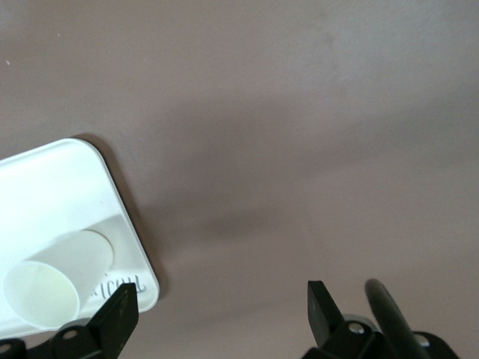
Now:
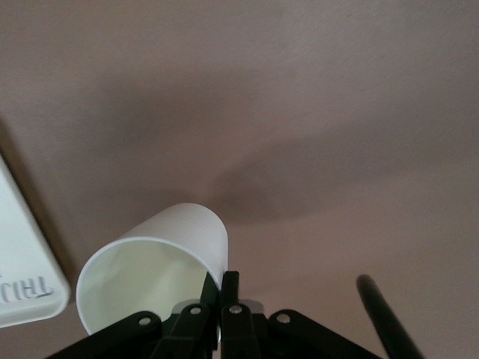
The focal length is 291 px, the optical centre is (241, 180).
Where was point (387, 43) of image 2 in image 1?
[432, 53]
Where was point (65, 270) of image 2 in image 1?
[155, 270]
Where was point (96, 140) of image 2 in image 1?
[181, 159]
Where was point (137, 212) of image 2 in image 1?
[214, 218]
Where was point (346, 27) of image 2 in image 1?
[392, 44]
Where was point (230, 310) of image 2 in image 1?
on the gripper
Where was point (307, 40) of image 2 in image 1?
[356, 59]
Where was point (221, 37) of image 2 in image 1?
[281, 65]
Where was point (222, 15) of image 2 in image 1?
[281, 48]
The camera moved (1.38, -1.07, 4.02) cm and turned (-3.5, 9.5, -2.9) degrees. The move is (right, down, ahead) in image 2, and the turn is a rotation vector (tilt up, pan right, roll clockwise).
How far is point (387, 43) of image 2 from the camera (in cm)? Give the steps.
Same point in image 1: (432, 53)
Lens distortion: small
Without the rotation = (432, 53) rotated by (3.5, -9.5, 2.9) degrees = (379, 52)
Shift in y = 52 - 43 = 9 px, too small to triangulate
Depth by eye ≈ 22.8 cm
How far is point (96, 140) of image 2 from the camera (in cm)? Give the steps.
Same point in image 1: (181, 159)
Lens distortion: small
Without the rotation = (181, 159) rotated by (3.5, -9.5, 2.9) degrees = (130, 135)
Shift in x = 130 - 96 = 34 px
Pixels from centre = 130 - 241 = -111 px
Depth = (focal length * move right - pixels from centre * move ahead) / shift = (291 * 1.38 - (-111) * 4.02) / 34 = (401.58 - (-446.22)) / 34 = 847.8 / 34 = 24.9 cm
